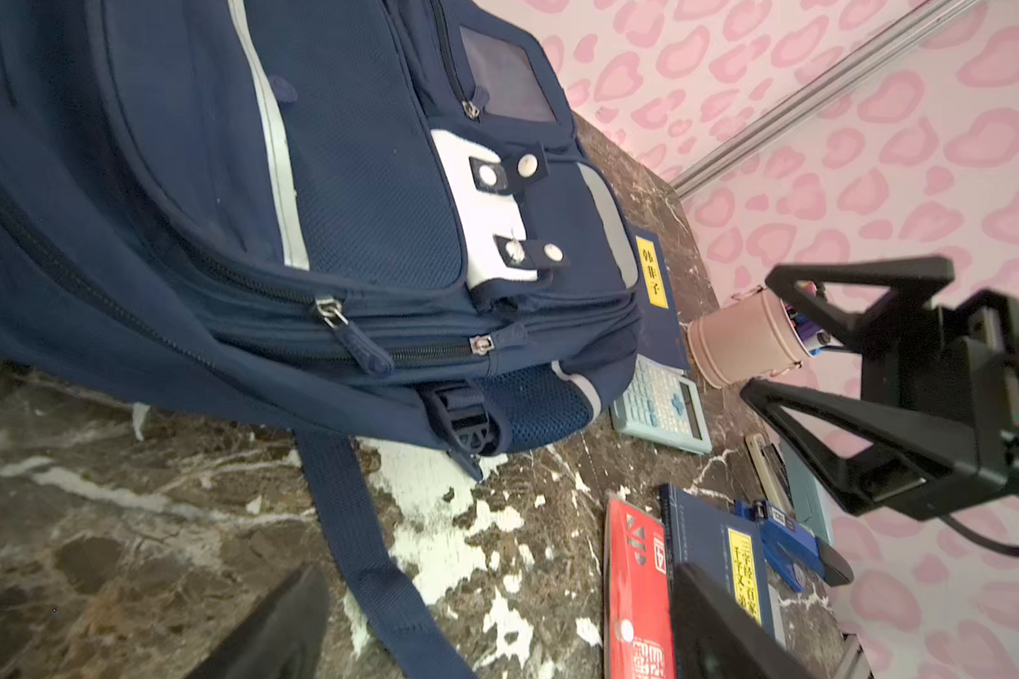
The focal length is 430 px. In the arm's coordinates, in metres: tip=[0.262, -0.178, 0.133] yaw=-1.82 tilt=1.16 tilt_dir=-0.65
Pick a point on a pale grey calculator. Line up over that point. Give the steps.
Pale grey calculator: pixel (661, 404)
Spot straight below the gripper: (285, 604)
Error right in the image ~ 0.313 m
Error up in the image ~ 0.161 m
Image right, in the arm's axes = (cos(yaw), sin(yaw)) = (cos(-1.82), sin(-1.82)) = (-0.247, -0.969)
Image up, in the arm's axes = (-sin(yaw), cos(yaw)) = (0.969, -0.247)
Move = error right * image right + error up * image up = 0.313 * (-0.247, -0.969) + 0.161 * (0.969, -0.247) = (0.079, -0.343) m
Target = tip + move = (0.262, -0.178) + (0.079, -0.343) = (0.341, -0.521) m
Length of the move = sqrt(0.079**2 + (-0.343)**2) = 0.352 m
Lined up before the move (within 0.02 m)? 0.352 >= 0.02, so no
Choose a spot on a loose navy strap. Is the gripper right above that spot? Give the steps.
Loose navy strap: pixel (376, 557)
Spot straight below the gripper: (285, 604)
Error right in the image ~ 0.036 m
Error up in the image ~ 0.020 m
Image right, in the arm's axes = (cos(yaw), sin(yaw)) = (cos(-1.82), sin(-1.82)) = (-0.247, -0.969)
Image up, in the arm's axes = (-sin(yaw), cos(yaw)) = (0.969, -0.247)
Move = error right * image right + error up * image up = 0.036 * (-0.247, -0.969) + 0.020 * (0.969, -0.247) = (0.010, -0.040) m
Target = tip + move = (0.262, -0.178) + (0.010, -0.040) = (0.272, -0.218) m
Length of the move = sqrt(0.010**2 + (-0.040)**2) = 0.041 m
Lined up (within 0.02 m)? 0.041 >= 0.02, so no
